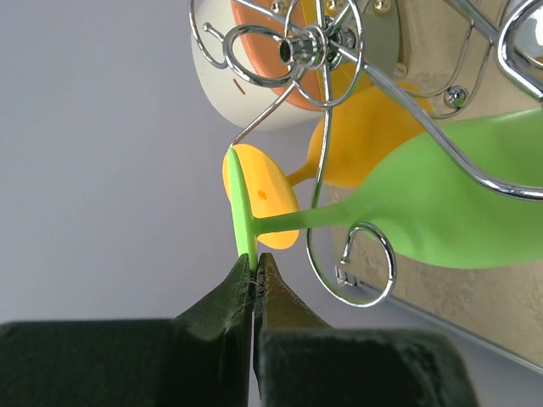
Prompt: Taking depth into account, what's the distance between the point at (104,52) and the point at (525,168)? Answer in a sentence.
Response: From the point at (104,52) to the point at (525,168) it is 565 millimeters.

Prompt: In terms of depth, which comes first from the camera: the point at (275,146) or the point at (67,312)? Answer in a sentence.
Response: For the point at (275,146) versus the point at (67,312), closer to the camera is the point at (67,312).

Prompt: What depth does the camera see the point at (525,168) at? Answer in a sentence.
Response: The z-distance from the camera to the point at (525,168) is 133 millimeters.

